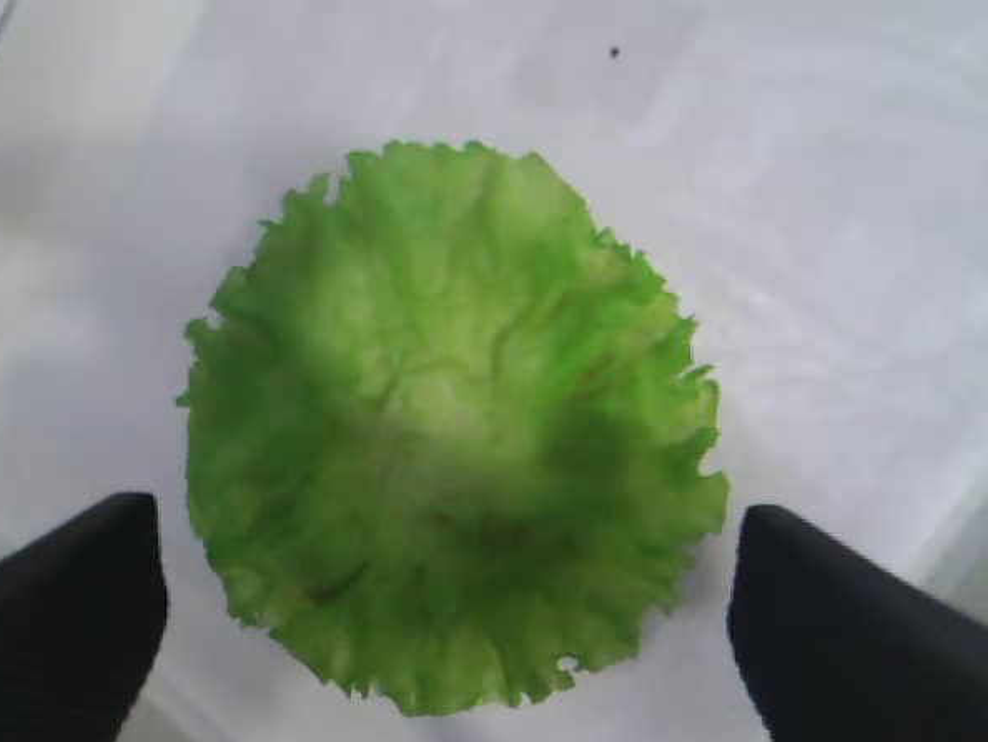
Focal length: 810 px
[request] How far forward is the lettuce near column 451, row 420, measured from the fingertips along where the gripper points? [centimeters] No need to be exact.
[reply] 5 cm
